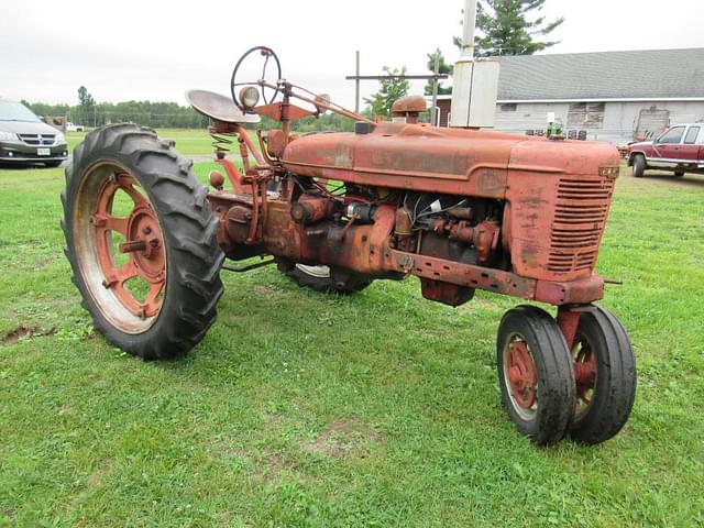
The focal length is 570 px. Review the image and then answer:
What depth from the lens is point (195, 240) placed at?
3.01 m

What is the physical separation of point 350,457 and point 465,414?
2.28 ft

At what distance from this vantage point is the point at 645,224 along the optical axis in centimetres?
809

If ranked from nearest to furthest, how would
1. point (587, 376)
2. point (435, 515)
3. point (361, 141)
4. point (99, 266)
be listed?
point (435, 515)
point (587, 376)
point (361, 141)
point (99, 266)

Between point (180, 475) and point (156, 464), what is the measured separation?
0.13 meters

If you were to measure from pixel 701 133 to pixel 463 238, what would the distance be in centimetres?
1437

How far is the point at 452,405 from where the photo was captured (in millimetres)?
2957

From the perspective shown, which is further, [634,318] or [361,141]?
[634,318]

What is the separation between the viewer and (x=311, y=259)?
3621 mm

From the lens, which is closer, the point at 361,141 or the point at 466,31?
the point at 361,141

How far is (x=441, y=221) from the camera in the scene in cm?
289

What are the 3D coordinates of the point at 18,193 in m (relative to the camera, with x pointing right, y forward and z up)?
(-5.29, 8.96, 1.12)

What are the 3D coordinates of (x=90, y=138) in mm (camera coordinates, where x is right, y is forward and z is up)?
(-1614, 3496, 778)

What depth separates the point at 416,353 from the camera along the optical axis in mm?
3590

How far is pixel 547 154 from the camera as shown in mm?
2402

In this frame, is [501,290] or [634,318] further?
[634,318]

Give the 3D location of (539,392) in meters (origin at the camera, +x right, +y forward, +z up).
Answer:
(0.82, 2.47, -0.56)

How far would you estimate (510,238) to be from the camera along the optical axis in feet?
8.49

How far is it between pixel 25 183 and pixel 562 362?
34.8 ft

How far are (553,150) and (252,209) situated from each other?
200 cm

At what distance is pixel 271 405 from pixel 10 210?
20.5ft

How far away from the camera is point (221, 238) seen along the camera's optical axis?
390cm

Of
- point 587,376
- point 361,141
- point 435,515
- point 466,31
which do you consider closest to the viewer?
point 435,515
